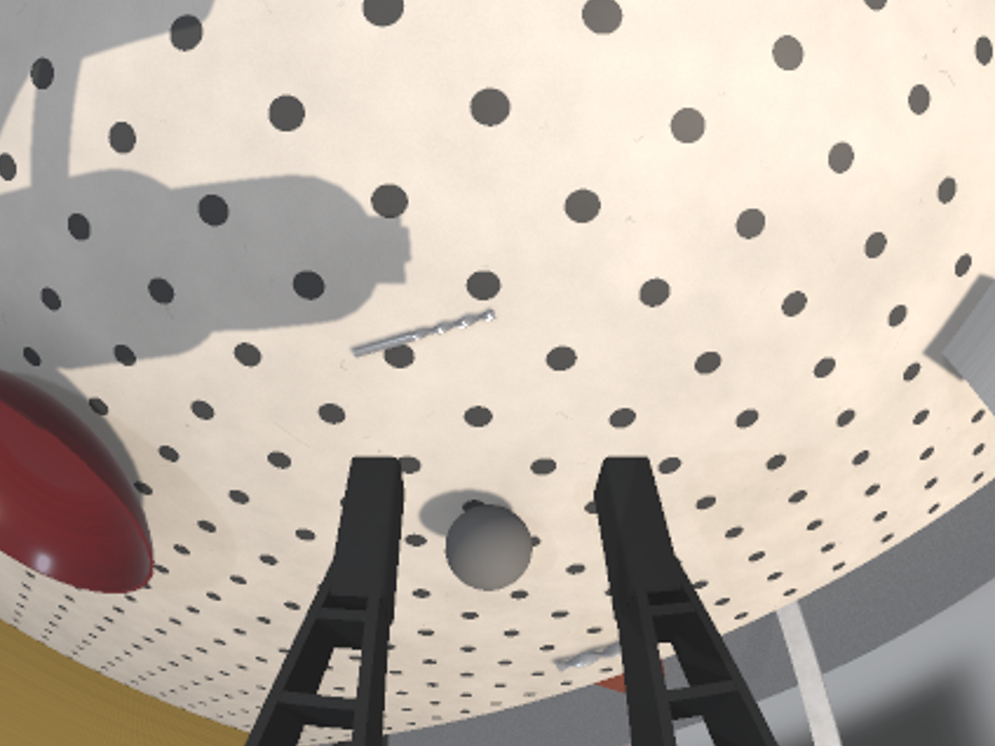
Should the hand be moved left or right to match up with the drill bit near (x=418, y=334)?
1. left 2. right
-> 1. left
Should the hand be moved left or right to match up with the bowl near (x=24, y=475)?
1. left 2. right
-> 1. left
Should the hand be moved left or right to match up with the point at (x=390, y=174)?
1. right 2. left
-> 2. left
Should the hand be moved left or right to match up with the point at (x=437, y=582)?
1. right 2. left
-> 2. left
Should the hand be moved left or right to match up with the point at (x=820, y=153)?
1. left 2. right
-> 2. right
